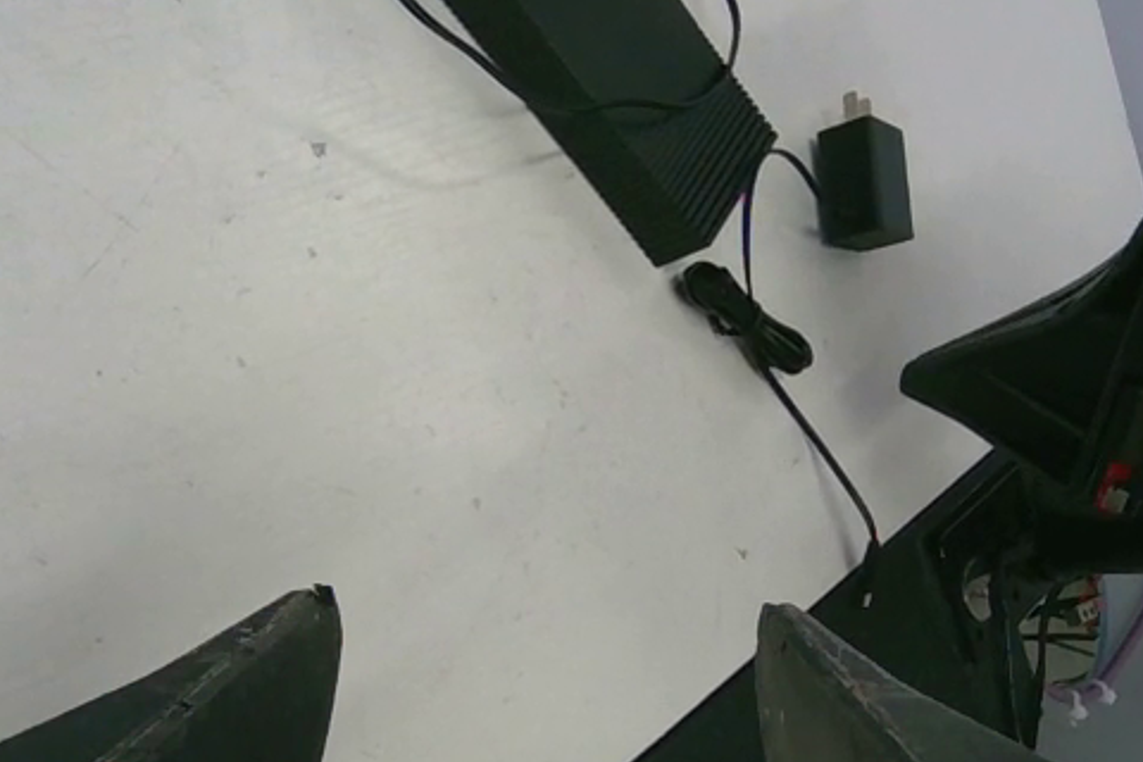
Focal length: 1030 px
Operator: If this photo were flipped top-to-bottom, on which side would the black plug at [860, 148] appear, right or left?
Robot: Right.
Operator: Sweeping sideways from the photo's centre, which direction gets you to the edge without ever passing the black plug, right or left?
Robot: Left.
